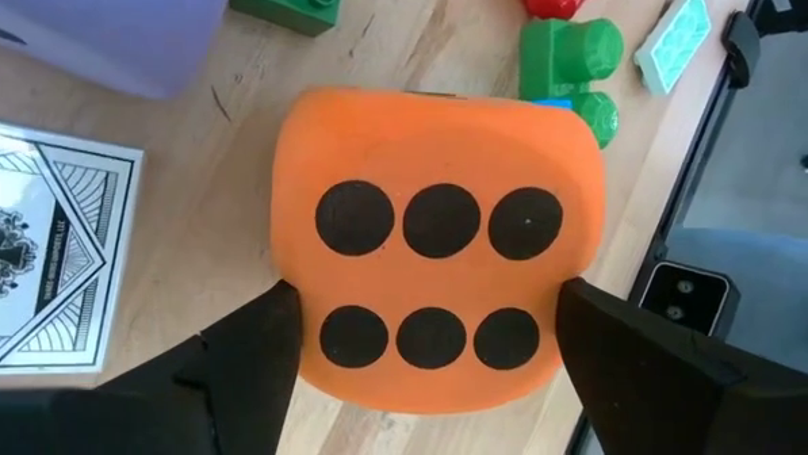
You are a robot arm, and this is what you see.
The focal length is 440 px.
Hey, can you tell me whether the gripper is to the left of the playing-card box at x=42, y=186? Answer in JSON. -> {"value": false}
To end up at the playing-card box at x=42, y=186, should the orange black-dotted foam die at x=439, y=190 be nudged left or right? Answer in JSON. -> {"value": "left"}
